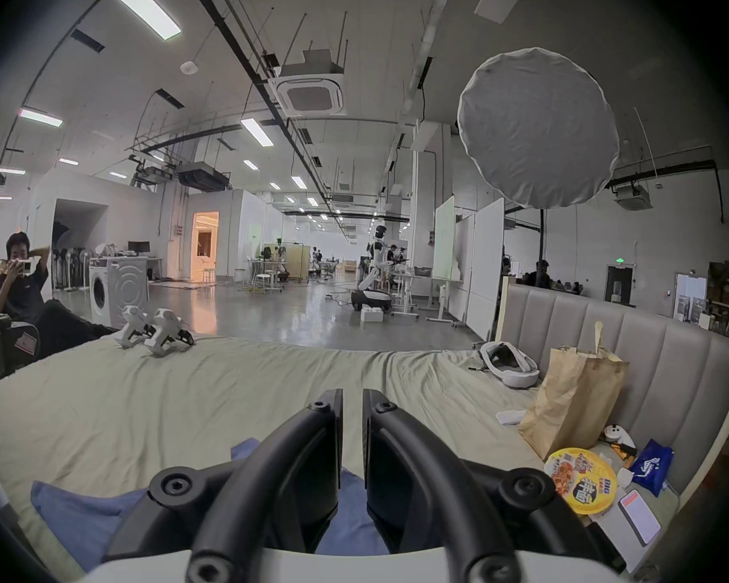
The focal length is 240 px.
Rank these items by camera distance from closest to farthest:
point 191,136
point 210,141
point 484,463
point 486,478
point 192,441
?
point 486,478 < point 192,441 < point 484,463 < point 191,136 < point 210,141

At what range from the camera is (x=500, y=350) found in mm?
870

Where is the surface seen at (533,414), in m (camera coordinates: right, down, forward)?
(0.404, 0.286, 0.415)

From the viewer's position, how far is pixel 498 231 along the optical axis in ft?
8.07

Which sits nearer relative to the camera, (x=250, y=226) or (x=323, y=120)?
(x=323, y=120)

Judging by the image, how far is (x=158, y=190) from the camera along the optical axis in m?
5.07

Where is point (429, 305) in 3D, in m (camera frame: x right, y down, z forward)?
(1.354, 0.278, 4.758)

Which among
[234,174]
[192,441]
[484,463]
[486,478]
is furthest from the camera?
[234,174]

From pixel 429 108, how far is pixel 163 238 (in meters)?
8.21

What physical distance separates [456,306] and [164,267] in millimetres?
7773

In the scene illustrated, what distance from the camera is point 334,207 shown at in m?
7.28

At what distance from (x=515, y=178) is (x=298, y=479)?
4.421 ft

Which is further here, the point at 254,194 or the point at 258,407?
the point at 254,194

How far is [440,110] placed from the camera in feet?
14.72

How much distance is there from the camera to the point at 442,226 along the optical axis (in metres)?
4.17

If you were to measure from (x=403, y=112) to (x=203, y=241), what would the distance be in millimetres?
6816

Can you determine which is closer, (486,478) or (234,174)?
(486,478)

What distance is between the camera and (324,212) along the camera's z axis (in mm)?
7124

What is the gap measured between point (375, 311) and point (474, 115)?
9.713ft

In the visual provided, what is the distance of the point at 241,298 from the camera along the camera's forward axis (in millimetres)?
4529

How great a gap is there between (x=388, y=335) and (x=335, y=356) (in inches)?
82.98

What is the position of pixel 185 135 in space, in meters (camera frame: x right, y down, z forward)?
(-4.120, -3.710, 3.640)

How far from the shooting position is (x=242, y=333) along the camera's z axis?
8.776 ft
